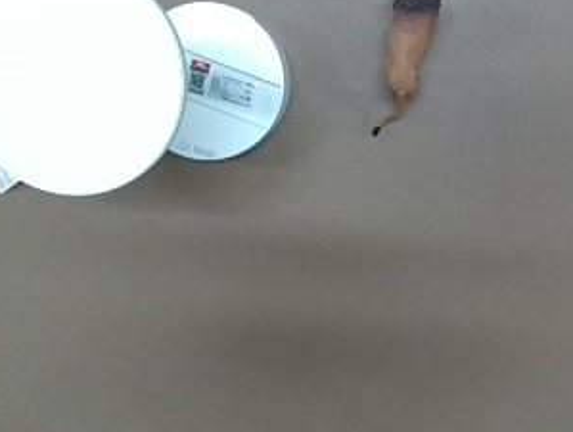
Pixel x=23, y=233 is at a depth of 629 millimetres.
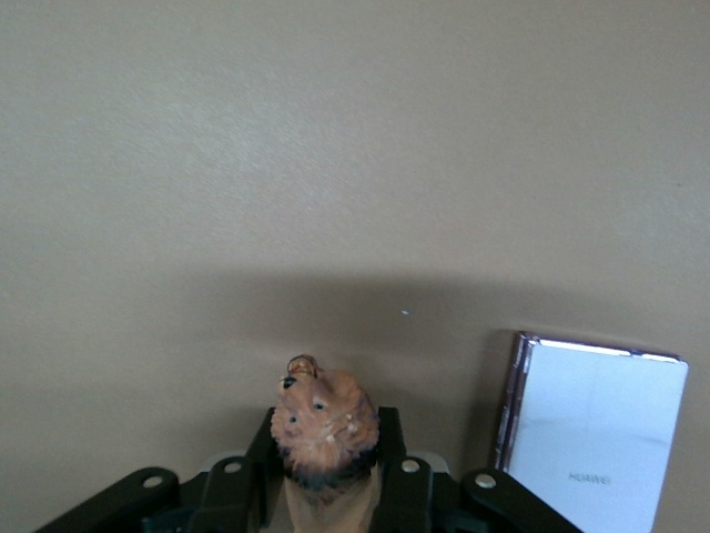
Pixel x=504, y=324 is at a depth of 189 millimetres.
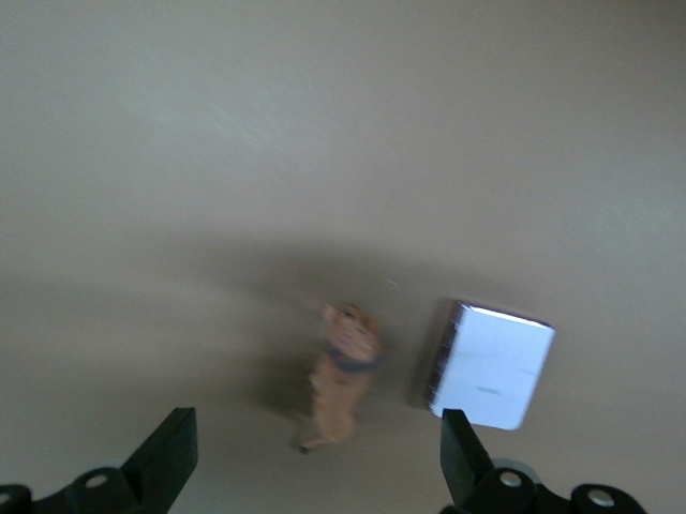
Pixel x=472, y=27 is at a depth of 269 millimetres.
